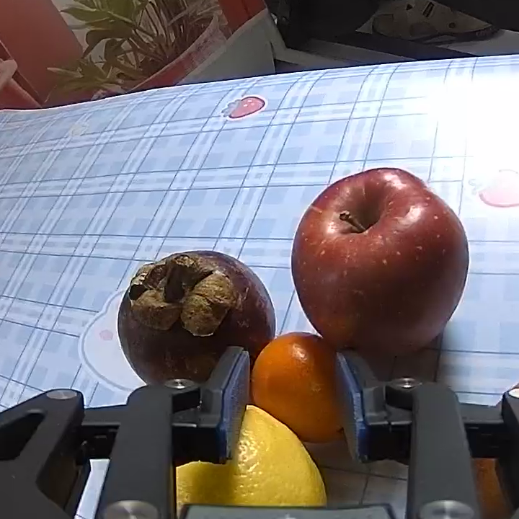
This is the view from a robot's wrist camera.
**Suppose wrapping paper unrolled sideways across the frame reached the lemon first and the red apple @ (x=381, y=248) second. Which edge, left or right, did it start at?**
left

**Suppose something hits the lemon on the side next to the red apple. Does the lemon move left or right in the image?**
left

**In image coordinates where y increases downward, which object has the smaller y value: the red apple or the small orange @ (x=293, y=375)?**
the red apple

**Suppose the wrist-camera picture is spun 180 degrees. Of the lemon or the red apple, which ends up closer to the image's bottom?**
the red apple

